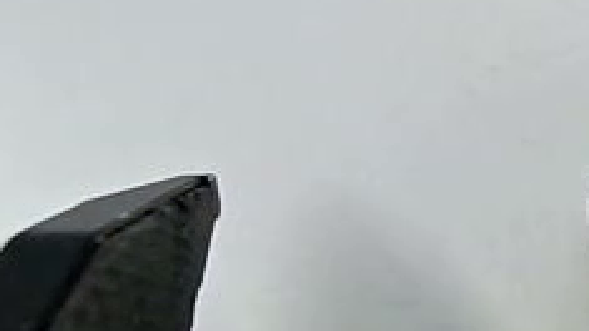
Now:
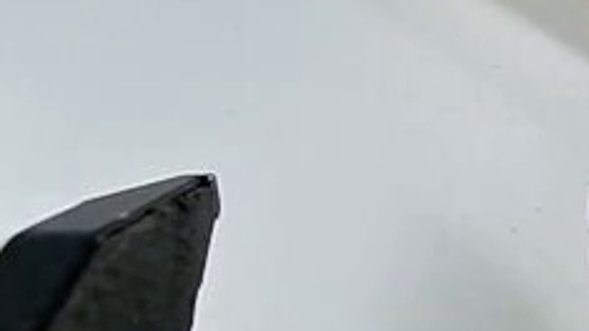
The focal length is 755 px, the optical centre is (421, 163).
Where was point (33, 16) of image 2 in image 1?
out of view
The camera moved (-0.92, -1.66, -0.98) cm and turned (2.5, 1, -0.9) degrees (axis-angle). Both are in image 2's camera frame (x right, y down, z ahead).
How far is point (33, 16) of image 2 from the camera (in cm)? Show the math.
In image 1: out of view, so can't triangulate
Depth by eye ≈ 20.0 cm
